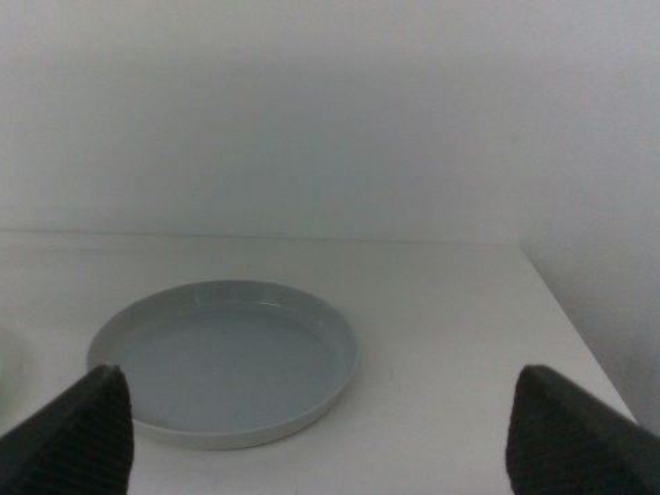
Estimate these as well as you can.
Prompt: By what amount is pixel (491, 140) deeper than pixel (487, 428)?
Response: Approximately 21.8 centimetres.

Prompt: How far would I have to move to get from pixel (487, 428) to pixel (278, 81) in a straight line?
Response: I get 36.1 centimetres.

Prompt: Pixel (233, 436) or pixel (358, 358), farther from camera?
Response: Pixel (358, 358), it's more distant.

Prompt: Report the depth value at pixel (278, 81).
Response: It's about 58.8 centimetres away.

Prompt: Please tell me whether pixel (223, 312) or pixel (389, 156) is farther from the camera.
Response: Pixel (389, 156), I'd say.

